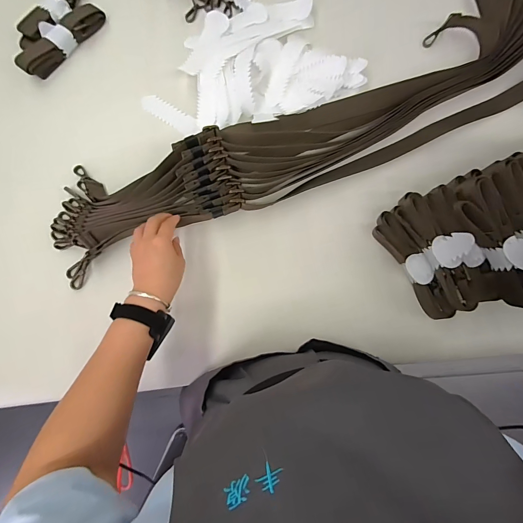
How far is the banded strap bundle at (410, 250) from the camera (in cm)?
54.2
